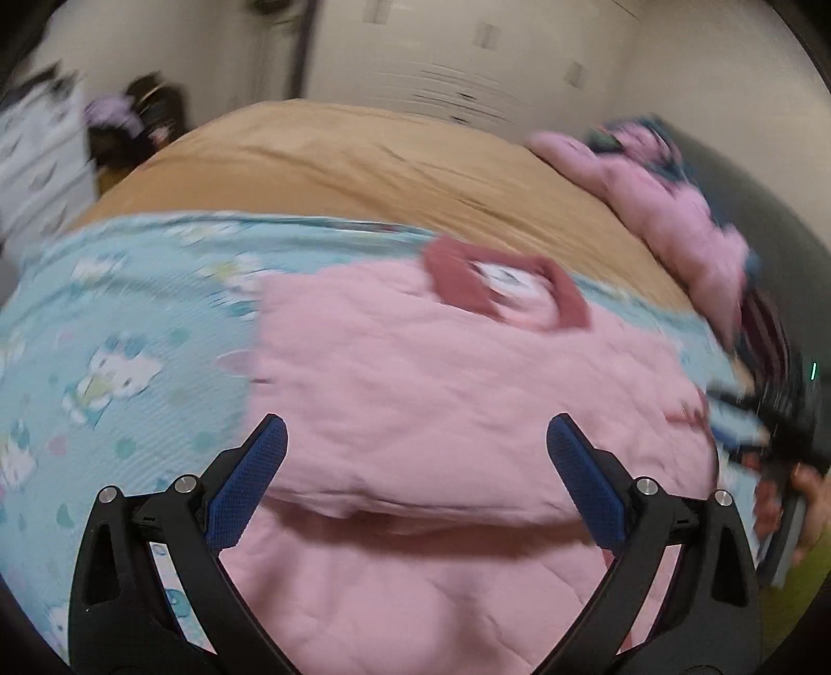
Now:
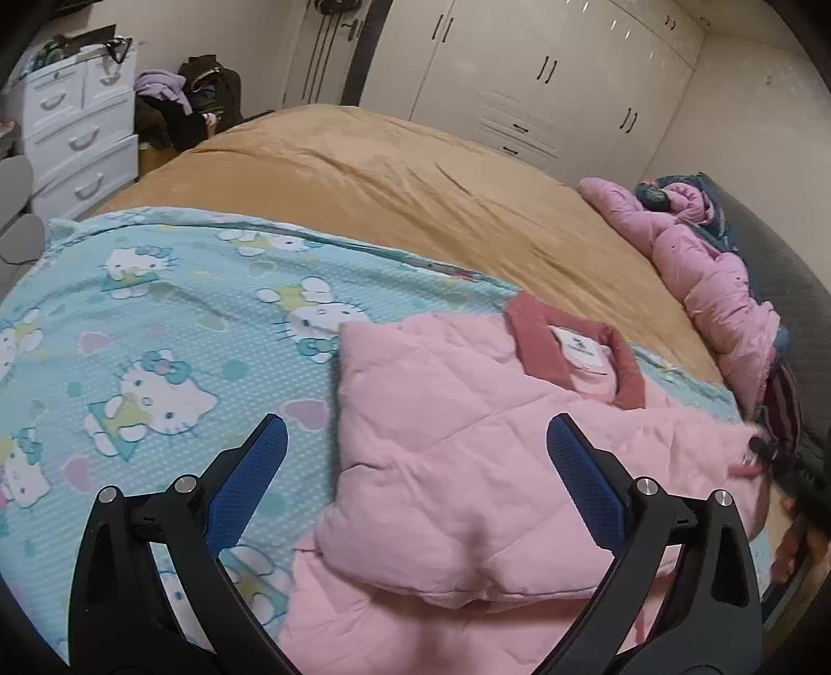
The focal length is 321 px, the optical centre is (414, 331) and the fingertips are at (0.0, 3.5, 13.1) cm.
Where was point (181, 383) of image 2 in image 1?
[136, 355]
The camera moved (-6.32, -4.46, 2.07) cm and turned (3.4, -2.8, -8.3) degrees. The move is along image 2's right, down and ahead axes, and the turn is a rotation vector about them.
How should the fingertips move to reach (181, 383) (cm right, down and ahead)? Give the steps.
Match in image 1: (136, 355)
Lens distortion: too large to triangulate
Estimated depth ≈ 21.0 cm
Right of the camera ≈ -19.3 cm
Down from the camera ≈ 4.3 cm
Offset = (right, down, depth) - fingertips = (-19.3, 4.3, 21.0) - (0.0, 3.5, 13.1) = (-19.3, 0.8, 7.9) cm
Between the fingers? no
